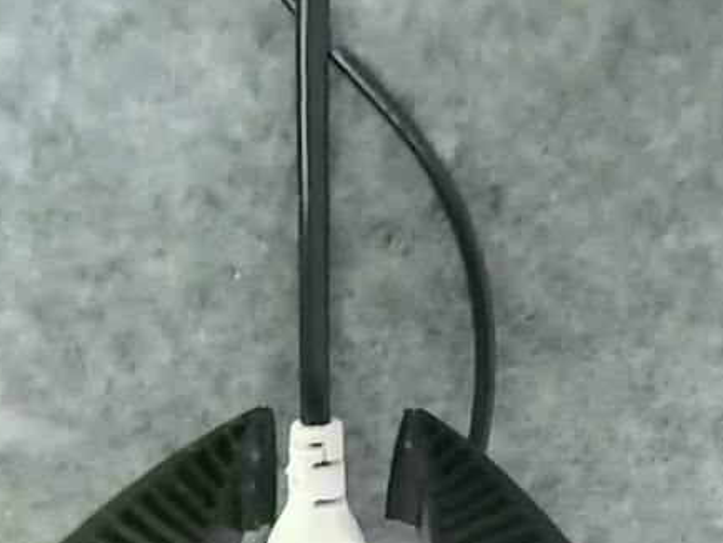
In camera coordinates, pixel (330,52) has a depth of 0.126 meters.
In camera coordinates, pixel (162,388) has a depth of 0.135 meters.
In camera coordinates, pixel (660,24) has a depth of 0.133 meters.
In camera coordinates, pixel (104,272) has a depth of 0.129 meters.
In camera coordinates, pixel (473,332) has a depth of 0.140 meters.
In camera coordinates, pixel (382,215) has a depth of 0.134 meters.
